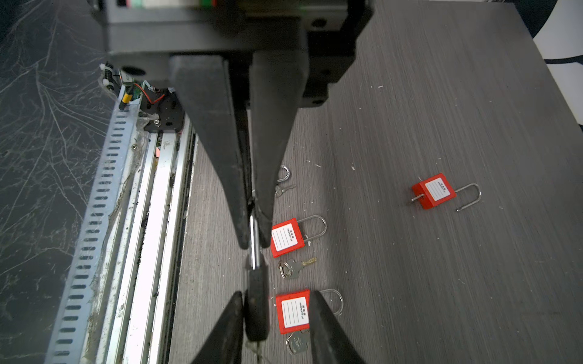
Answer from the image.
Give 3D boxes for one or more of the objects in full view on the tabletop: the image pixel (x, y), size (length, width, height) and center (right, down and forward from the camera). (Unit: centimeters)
red padlock: [432, 192]; [11.4, 4.8, 2.2]; [24.6, 1.9, 33.5] cm

